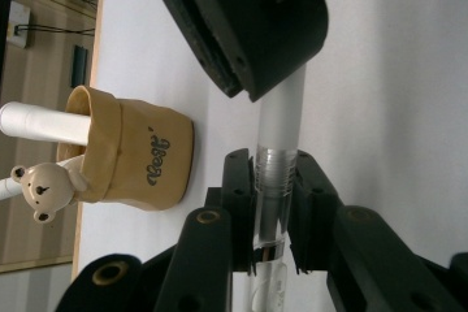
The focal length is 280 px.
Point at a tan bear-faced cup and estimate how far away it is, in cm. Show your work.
Position in the image: (138, 151)
Endpoints: (114, 200), (136, 100)
Size in the image = sqrt((136 - 114)^2 + (200 - 100)^2) = 102 px
Real size ≈ 7.0 cm
Depth = focal length * real size / size in the image = 280 * 7.0 / 102 = 19.2 cm
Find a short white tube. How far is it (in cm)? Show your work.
Position in the image: (29, 121)
Endpoints: (40, 139), (46, 107)
Size in the image = sqrt((46 - 40)^2 + (139 - 107)^2) = 33 px
Real size ≈ 2.2 cm
Depth = focal length * real size / size in the image = 280 * 2.2 / 33 = 18.7 cm
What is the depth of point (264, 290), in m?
0.083
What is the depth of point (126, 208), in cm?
29.2
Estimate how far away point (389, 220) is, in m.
0.117
